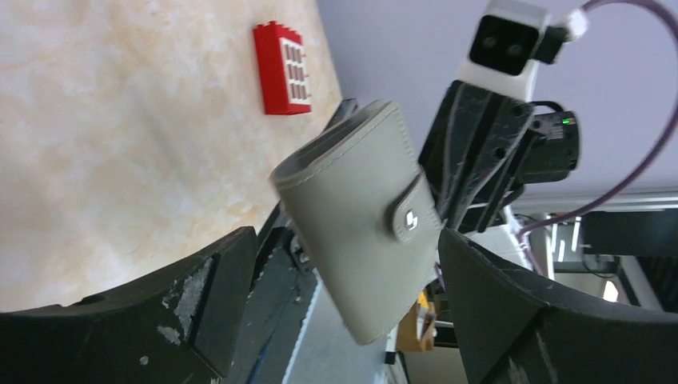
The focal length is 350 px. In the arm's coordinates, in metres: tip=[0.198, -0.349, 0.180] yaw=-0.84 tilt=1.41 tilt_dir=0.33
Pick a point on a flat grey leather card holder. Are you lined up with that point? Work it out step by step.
Flat grey leather card holder: at (352, 200)
Going straight down, the gripper lands at: (344, 237)
Gap right in the image ≈ -0.007 m, after correcting for the viewing angle (in raw pixels, the point is right of the landing spot)
Gap up in the image ≈ 0.014 m
Image right, in the arm's axes = (cos(yaw), sin(yaw)) = (cos(-0.84), sin(-0.84)) = (0.667, -0.745)
Image up, in the arm's axes = (-sin(yaw), cos(yaw)) = (0.745, 0.667)
Move = gap right × image right + gap up × image up = -0.007 × (0.667, -0.745) + 0.014 × (0.745, 0.667) = (0.006, 0.015) m
Goal = tip + move = (0.198, -0.349) + (0.006, 0.015) = (0.204, -0.334) m
Length of the move = √(0.006² + 0.015²) = 0.016 m
Lined up (within 0.02 m)? 0.016 < 0.02, so yes
